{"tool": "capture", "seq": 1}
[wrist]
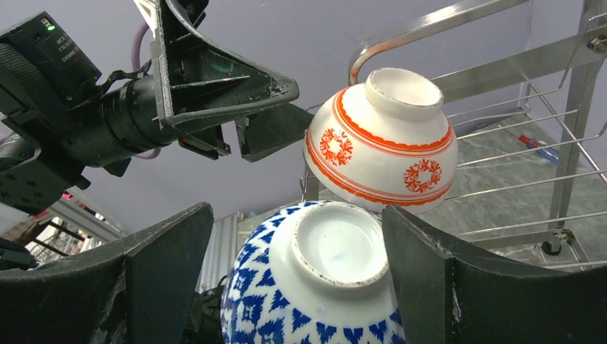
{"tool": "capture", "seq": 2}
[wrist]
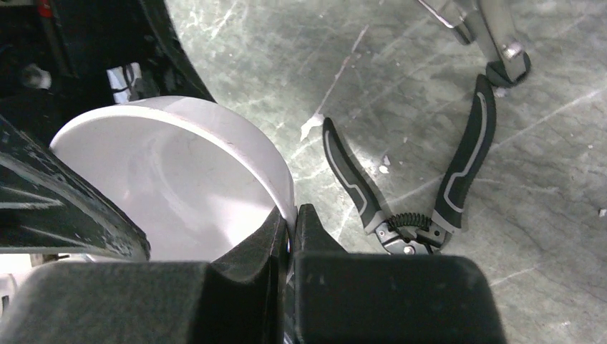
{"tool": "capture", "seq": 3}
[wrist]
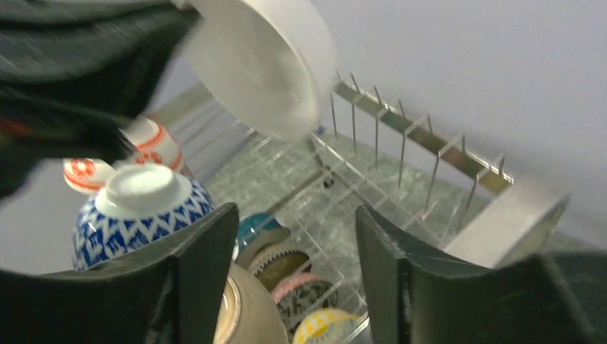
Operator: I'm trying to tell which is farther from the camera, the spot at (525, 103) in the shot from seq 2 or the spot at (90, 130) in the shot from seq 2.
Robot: the spot at (525, 103) in the shot from seq 2
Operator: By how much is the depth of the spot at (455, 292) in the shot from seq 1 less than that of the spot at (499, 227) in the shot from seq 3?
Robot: 2.8 in
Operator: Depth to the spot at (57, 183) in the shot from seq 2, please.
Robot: 4.4 in
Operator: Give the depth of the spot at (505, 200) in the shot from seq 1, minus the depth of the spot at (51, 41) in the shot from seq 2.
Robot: 15.9 in
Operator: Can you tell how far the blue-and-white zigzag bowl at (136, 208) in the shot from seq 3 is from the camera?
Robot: 8.7 in
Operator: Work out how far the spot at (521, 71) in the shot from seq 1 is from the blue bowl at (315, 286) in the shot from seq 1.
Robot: 10.1 in
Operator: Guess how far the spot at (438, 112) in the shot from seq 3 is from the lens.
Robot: 20.5 in
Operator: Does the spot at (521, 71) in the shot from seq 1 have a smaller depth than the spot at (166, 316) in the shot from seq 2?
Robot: no
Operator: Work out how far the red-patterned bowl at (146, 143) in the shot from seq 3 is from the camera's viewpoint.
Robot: 12.1 in
